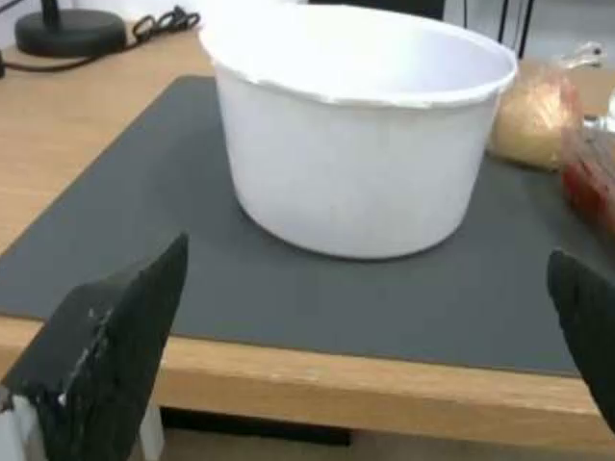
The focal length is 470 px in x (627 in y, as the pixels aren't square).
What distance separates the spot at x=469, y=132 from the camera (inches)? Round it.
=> It's 12 inches away.
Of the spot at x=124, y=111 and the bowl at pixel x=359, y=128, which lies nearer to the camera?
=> The bowl at pixel x=359, y=128 is closer to the camera.
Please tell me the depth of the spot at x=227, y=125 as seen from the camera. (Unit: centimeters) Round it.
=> Maybe 33 centimeters.
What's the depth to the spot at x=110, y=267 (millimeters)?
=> Looks like 316 millimeters.
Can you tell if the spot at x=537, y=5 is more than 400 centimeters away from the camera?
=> nope
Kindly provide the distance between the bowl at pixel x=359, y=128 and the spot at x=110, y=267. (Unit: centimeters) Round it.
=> ~18 centimeters
